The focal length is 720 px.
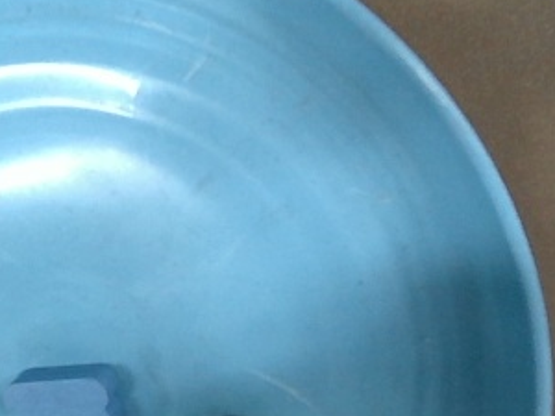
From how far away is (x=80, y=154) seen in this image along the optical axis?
0.503 feet

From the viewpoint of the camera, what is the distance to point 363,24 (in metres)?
0.123

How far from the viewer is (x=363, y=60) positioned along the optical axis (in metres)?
0.130

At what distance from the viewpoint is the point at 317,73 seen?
0.140 meters

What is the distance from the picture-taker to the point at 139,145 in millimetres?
152

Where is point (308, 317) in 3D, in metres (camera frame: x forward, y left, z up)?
(0.157, -0.007, -0.024)

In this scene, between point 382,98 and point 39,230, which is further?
point 39,230

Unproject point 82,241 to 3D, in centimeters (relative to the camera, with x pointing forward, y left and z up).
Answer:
(15.7, 4.3, -0.7)

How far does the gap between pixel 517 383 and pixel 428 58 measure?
0.067 meters

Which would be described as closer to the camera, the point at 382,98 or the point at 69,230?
the point at 382,98

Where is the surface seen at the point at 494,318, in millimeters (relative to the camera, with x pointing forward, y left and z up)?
(137, -41, -21)

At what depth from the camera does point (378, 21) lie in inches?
4.82

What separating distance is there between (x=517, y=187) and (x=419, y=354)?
0.041 m

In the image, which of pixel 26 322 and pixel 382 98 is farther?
pixel 26 322

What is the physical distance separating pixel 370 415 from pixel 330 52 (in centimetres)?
7.9

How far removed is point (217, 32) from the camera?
0.467ft

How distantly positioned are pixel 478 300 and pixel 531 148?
0.036 metres

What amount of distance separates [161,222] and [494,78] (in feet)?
0.248

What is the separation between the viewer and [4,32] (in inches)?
5.78

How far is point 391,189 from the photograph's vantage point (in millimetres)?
145
